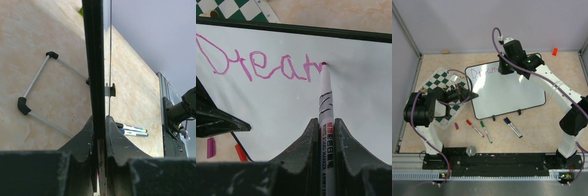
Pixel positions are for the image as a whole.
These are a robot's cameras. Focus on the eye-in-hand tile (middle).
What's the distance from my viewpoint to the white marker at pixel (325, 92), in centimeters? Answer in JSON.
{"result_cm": 14.5}
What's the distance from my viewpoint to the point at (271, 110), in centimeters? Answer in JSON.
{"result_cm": 25.4}
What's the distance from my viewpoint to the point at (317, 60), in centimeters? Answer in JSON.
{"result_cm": 17.0}
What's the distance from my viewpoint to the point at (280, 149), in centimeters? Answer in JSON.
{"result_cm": 33.3}
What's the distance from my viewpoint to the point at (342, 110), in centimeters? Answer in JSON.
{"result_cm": 20.8}
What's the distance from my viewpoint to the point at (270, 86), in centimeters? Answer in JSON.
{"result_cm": 22.0}
